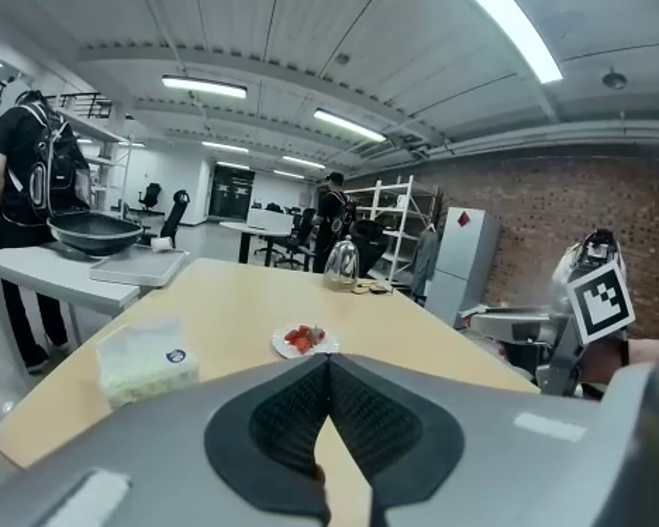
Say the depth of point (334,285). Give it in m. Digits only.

0.90

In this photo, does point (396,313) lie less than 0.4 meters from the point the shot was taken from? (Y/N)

N.

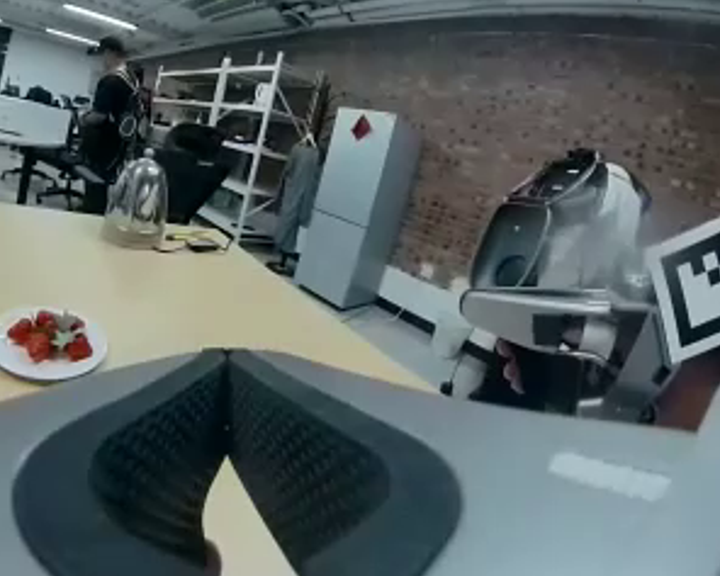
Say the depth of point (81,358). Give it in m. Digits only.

0.36

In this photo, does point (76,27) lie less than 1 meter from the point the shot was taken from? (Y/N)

N.

